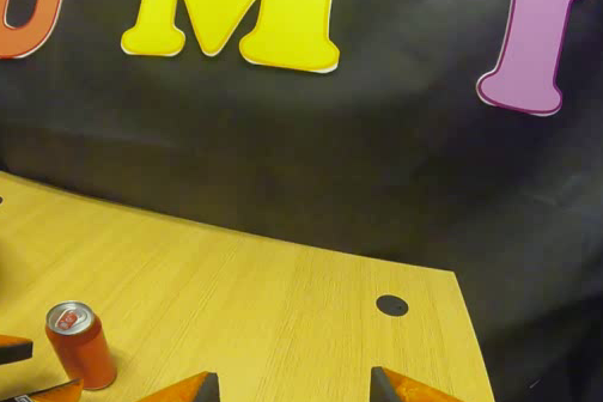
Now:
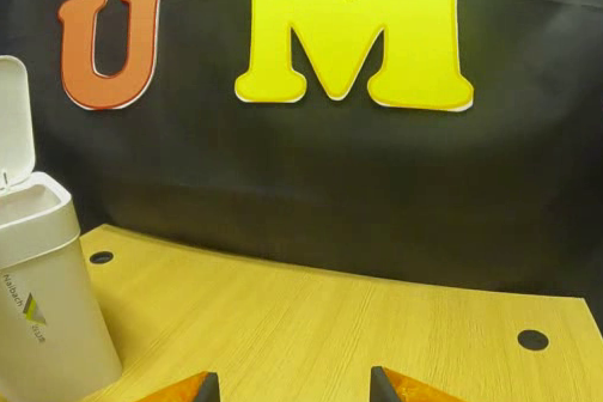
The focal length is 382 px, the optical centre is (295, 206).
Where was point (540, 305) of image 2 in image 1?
[405, 273]
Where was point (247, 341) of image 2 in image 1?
[110, 283]
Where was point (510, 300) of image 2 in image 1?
[375, 266]
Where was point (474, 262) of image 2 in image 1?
[336, 223]
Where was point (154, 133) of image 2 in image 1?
[47, 81]
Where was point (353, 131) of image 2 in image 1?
[225, 86]
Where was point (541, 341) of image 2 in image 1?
[401, 307]
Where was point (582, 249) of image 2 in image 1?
[449, 219]
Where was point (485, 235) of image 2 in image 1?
[346, 196]
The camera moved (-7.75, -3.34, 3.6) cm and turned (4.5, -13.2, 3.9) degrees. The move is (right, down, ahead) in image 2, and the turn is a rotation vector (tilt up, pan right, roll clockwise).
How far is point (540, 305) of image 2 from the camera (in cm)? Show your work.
In image 1: (405, 273)
Lens distortion: too large to triangulate
Depth by eye: about 57.6 cm
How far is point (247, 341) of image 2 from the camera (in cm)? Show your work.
In image 1: (110, 283)
Lens distortion: too large to triangulate
Depth by eye: about 51.8 cm
